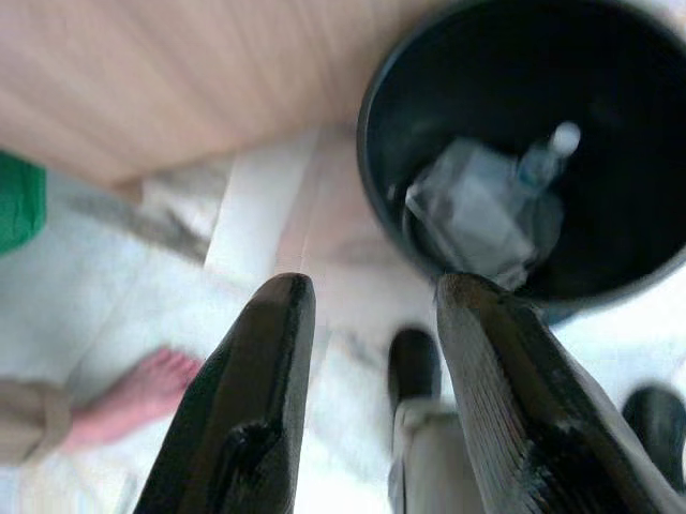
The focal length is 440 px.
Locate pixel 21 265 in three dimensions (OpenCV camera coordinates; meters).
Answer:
(-0.550, 0.023, 0.738)

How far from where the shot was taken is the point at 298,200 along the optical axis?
0.67 metres

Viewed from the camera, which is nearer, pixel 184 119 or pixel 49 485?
pixel 184 119

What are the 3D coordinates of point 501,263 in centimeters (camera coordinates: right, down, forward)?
(20.9, 1.6, 57.2)

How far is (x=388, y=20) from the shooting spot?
410 millimetres

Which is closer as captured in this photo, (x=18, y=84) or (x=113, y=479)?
(x=18, y=84)

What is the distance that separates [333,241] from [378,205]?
29.6cm

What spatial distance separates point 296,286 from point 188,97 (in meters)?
0.44

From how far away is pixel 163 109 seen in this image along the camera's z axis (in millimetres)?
475

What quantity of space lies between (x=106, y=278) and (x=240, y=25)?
0.51 metres

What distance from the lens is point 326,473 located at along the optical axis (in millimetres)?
589

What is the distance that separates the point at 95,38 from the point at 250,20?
0.13 metres

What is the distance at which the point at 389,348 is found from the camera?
0.61 meters

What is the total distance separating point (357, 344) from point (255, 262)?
200 mm

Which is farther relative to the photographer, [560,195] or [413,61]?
[560,195]

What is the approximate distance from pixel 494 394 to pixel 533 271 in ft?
1.77

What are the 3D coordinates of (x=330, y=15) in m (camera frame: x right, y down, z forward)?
(-0.011, -0.214, 0.389)

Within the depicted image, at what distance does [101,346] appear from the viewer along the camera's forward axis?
685 millimetres

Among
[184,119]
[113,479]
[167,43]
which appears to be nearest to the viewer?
[167,43]

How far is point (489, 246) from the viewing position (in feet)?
1.89

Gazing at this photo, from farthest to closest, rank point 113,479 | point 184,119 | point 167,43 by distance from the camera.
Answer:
point 113,479, point 184,119, point 167,43

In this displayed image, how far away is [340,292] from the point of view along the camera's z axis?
2.065ft

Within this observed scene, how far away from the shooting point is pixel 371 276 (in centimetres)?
62.3
